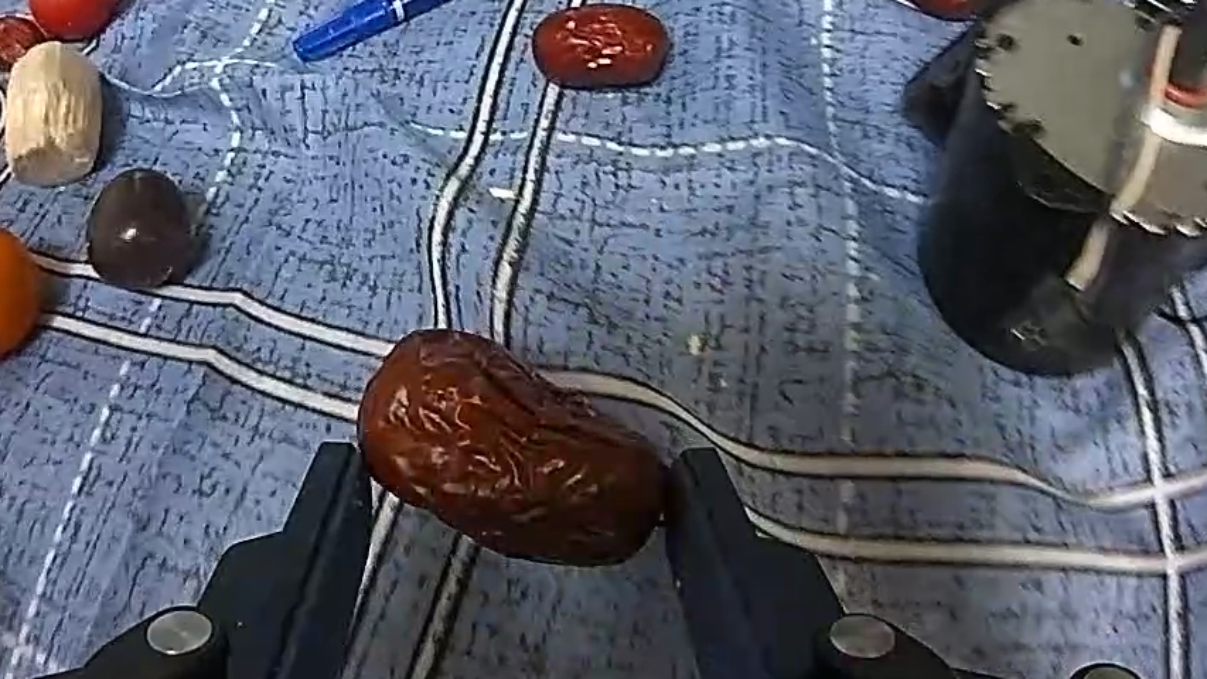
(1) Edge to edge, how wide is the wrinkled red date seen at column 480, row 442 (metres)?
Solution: Roughly 0.023 m.
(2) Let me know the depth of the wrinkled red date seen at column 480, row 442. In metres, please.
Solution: Maybe 0.111 m.
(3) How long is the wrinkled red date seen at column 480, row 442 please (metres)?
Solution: It measures roughly 0.043 m.
